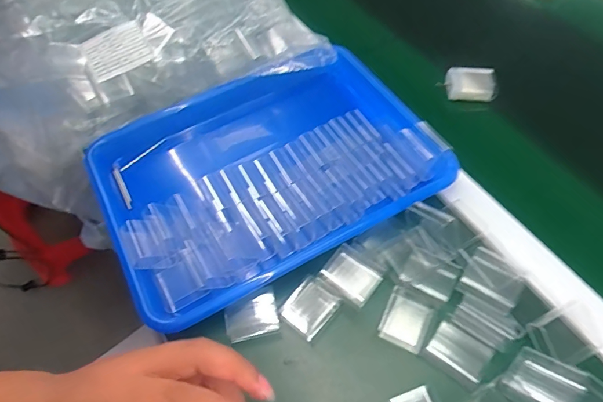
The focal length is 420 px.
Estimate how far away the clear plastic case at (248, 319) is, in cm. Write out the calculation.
Opposite edges: (225, 324), (277, 308)
Actual span ≈ 4.8 cm
Span in pixels = √((277 - 225)² + (324 - 308)²) = 54 px
Distance = focal length · actual span / span in pixels = 420 · 4.8 / 54 = 37.3 cm
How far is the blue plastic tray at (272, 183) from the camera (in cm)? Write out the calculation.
Opposite edges: (129, 292), (440, 138)
Actual span ≈ 36.6 cm
Span in pixels = √((440 - 129)² + (292 - 138)²) = 347 px
Distance = focal length · actual span / span in pixels = 420 · 36.6 / 347 = 44.3 cm
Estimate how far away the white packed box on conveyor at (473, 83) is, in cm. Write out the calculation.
Opposite edges: (443, 84), (497, 86)
Actual span ≈ 6.4 cm
Span in pixels = √((497 - 443)² + (86 - 84)²) = 54 px
Distance = focal length · actual span / span in pixels = 420 · 6.4 / 54 = 49.8 cm
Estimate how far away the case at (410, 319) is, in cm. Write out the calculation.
Opposite edges: (419, 294), (395, 345)
Actual span ≈ 4.8 cm
Span in pixels = √((419 - 395)² + (345 - 294)²) = 56 px
Distance = focal length · actual span / span in pixels = 420 · 4.8 / 56 = 36.0 cm
